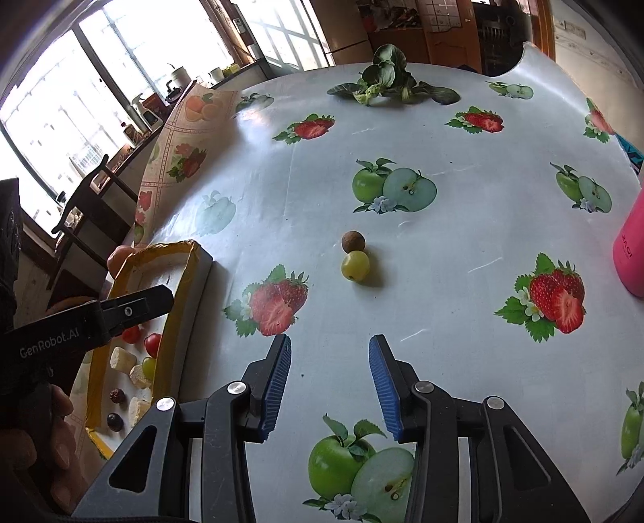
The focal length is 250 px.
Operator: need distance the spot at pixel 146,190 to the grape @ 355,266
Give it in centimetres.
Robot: Approx. 45.1 centimetres
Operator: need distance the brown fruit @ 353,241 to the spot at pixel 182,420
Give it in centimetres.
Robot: Approx. 18.6 centimetres
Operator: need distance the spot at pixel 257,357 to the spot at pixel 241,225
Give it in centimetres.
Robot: Approx. 17.5 centimetres
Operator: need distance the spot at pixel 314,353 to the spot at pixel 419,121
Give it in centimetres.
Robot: Approx. 32.2 centimetres
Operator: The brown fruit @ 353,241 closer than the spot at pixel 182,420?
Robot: No
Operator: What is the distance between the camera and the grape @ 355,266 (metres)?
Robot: Approx. 0.201 metres
